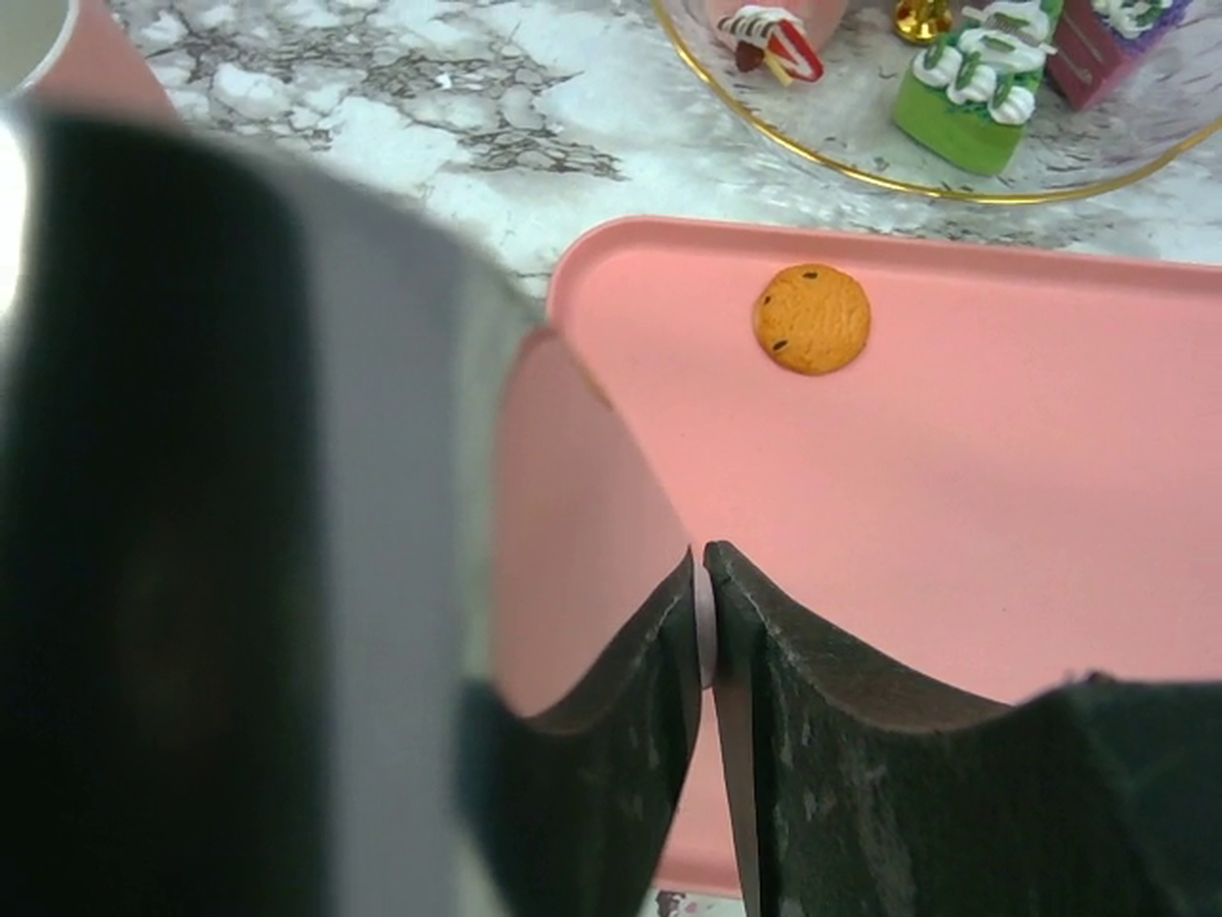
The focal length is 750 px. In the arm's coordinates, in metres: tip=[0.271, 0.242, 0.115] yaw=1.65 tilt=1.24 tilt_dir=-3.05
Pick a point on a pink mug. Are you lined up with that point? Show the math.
Pink mug: at (65, 52)
Spot straight below the gripper: (610, 634)
Offset right in the picture ~ -0.138 m
Offset up in the picture ~ 0.137 m
Picture right, in the arm's axes = (cos(yaw), sin(yaw)) = (cos(1.65), sin(1.65)) = (-0.079, 0.997)
Picture up, in the arm's axes = (-sin(yaw), cos(yaw)) = (-0.997, -0.079)
Move = offset right * picture right + offset up * picture up = -0.138 * (-0.079, 0.997) + 0.137 * (-0.997, -0.079) = (-0.126, -0.148) m
New position = tip + move = (0.271, 0.242) + (-0.126, -0.148) = (0.145, 0.094) m
Length of the move = sqrt((-0.126)**2 + (-0.148)**2) = 0.194 m
Lined up (within 0.02 m)? 0.194 >= 0.02, so no
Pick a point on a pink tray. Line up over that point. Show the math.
Pink tray: at (990, 497)
Spot straight below the gripper: (610, 634)
Offset right in the picture ~ 0.129 m
Offset up in the picture ~ 0.044 m
Picture right, in the arm's axes = (cos(yaw), sin(yaw)) = (cos(1.65), sin(1.65)) = (-0.079, 0.997)
Picture up, in the arm's axes = (-sin(yaw), cos(yaw)) = (-0.997, -0.079)
Move = offset right * picture right + offset up * picture up = 0.129 * (-0.079, 0.997) + 0.044 * (-0.997, -0.079) = (-0.054, 0.125) m
New position = tip + move = (0.271, 0.242) + (-0.054, 0.125) = (0.217, 0.367) m
Length of the move = sqrt((-0.054)**2 + 0.125**2) = 0.136 m
Lined up before moving (within 0.02 m)? 0.136 >= 0.02, so no
